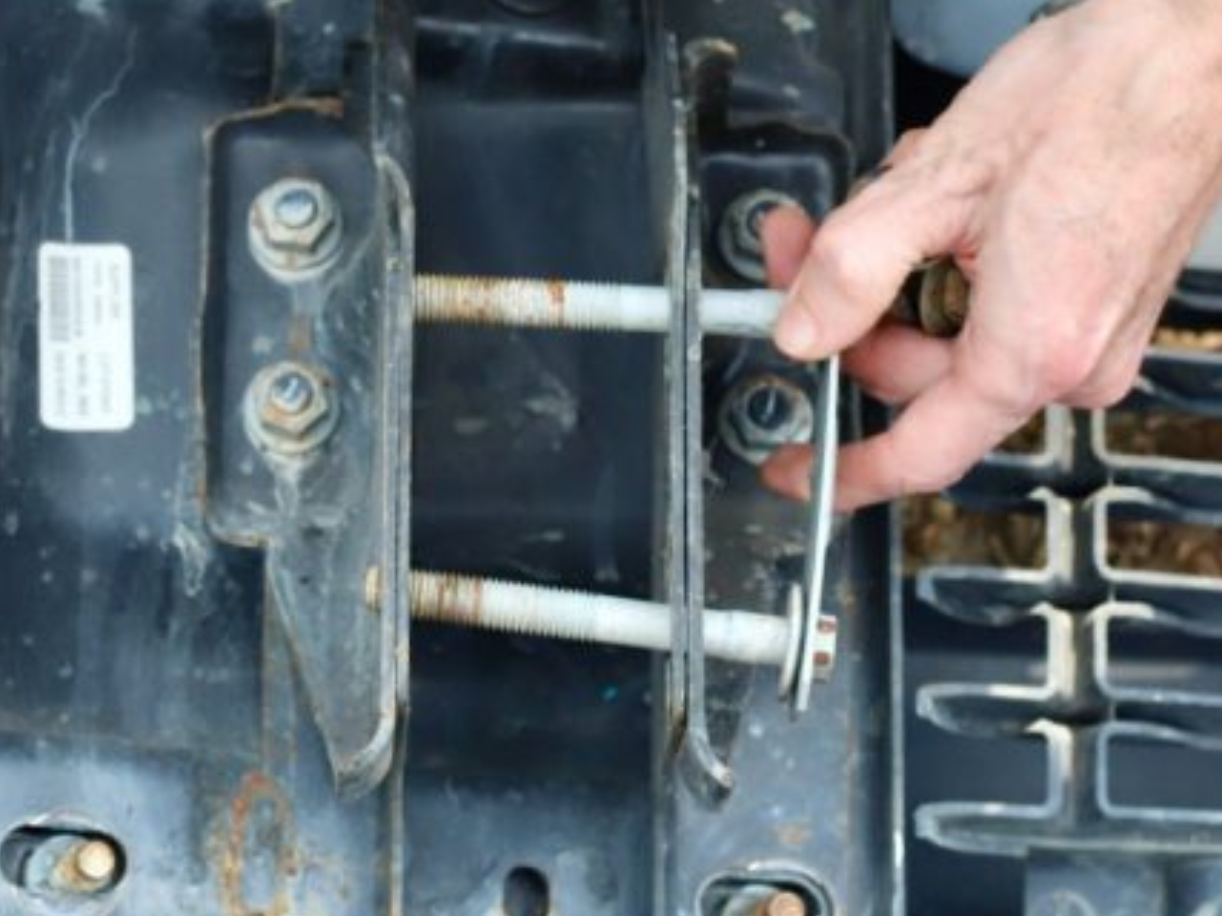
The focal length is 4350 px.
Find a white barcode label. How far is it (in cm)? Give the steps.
Pixel: (84, 336)
Edge pixels: (84, 247), (87, 427)
Span in pixels = sqrt((87 - 84)^2 + (427 - 247)^2) = 180 px
Actual span: about 4.4 cm
Depth = focal length * actual span / span in pixels = 4350 * 4.4 / 180 = 106.3 cm
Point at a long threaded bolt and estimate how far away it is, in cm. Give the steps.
Pixel: (651, 301)
Edge pixels: (416, 307), (971, 301)
Span in pixels = sqrt((971 - 416)^2 + (307 - 301)^2) = 555 px
Actual span: about 13.0 cm
Depth = focal length * actual span / span in pixels = 4350 * 13.0 / 555 = 101.9 cm
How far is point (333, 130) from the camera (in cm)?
105.1
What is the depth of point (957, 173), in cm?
100.6
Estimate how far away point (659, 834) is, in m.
1.044
